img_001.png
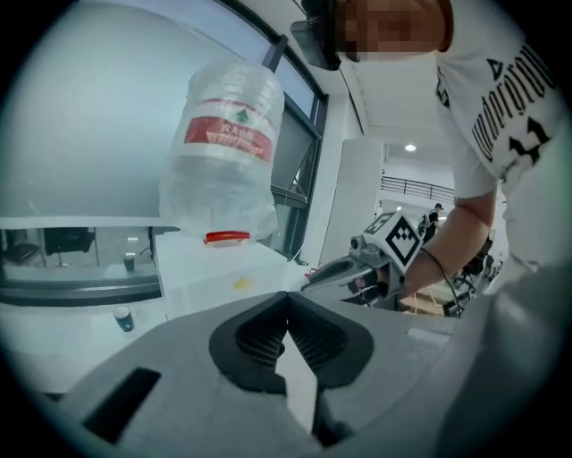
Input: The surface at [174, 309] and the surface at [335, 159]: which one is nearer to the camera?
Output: surface at [174, 309]
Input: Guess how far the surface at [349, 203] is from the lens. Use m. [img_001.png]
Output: 1.27
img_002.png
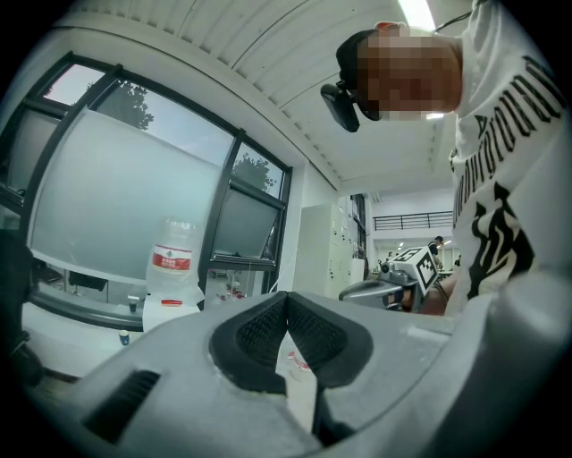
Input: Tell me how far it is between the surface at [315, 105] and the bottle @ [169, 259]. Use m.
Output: 2.04
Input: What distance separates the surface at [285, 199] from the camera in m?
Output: 1.96
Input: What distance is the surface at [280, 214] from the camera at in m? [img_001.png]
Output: 1.72
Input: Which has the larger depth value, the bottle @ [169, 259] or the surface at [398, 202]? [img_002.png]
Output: surface at [398, 202]
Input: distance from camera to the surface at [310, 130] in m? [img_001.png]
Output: 1.26
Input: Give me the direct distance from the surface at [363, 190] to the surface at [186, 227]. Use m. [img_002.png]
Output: 2.94
